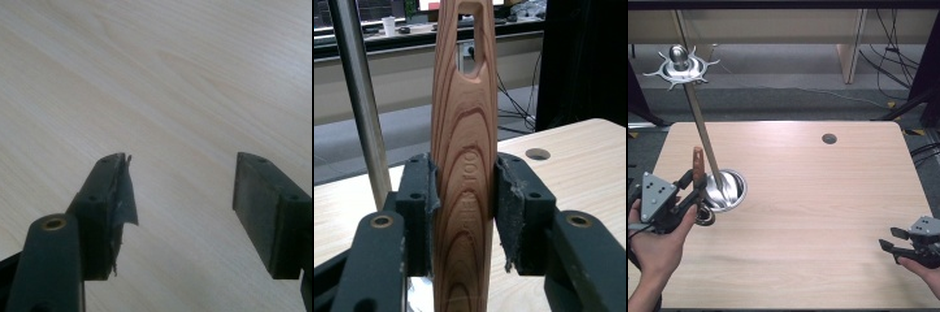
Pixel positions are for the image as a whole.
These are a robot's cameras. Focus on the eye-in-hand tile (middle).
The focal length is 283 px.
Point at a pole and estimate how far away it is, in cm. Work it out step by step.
Location: (360, 98)
Opposite edges: (352, 104), (373, 100)
Apparent span = √((373 - 352)² + (104 - 100)²) = 21 px
Physical span ≈ 1.5 cm
Depth = focal length × physical span / apparent span = 283 × 1.5 / 21 = 20.2 cm
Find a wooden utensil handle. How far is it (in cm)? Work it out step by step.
Location: (464, 161)
Opposite edges: (431, 156), (495, 156)
Apparent span = 495 - 431 = 64 px
Physical span ≈ 2.3 cm
Depth = focal length × physical span / apparent span = 283 × 2.3 / 64 = 10.2 cm
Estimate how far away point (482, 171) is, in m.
0.098
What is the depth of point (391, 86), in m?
1.568
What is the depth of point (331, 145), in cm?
203.1
